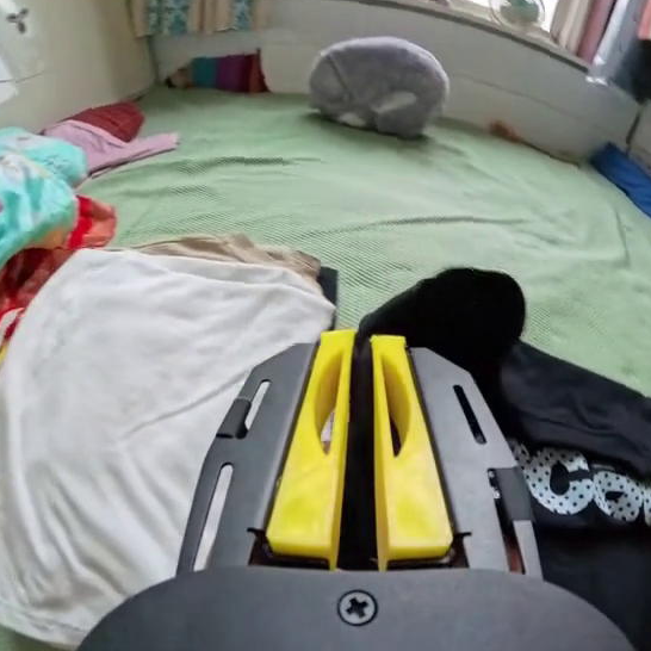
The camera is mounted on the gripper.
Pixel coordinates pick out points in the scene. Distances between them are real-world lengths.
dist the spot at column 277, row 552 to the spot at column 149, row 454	17.9 centimetres.
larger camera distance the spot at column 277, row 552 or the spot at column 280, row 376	The spot at column 280, row 376.
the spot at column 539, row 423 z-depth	30.8 centimetres.
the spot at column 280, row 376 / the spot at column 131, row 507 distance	16.5 centimetres.
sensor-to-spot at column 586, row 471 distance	26.8 centimetres.
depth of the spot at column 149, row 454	19.7 centimetres.
